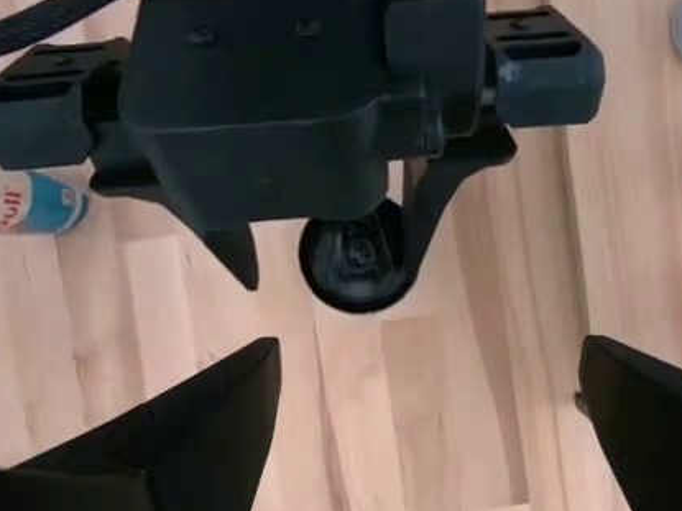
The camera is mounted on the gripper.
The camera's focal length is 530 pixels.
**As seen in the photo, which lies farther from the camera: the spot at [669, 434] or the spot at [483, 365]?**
spot at [483, 365]

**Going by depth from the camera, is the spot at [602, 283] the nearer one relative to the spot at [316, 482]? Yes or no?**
Yes.

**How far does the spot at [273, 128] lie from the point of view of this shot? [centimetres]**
9.8

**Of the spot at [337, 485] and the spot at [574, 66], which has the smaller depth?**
spot at [574, 66]

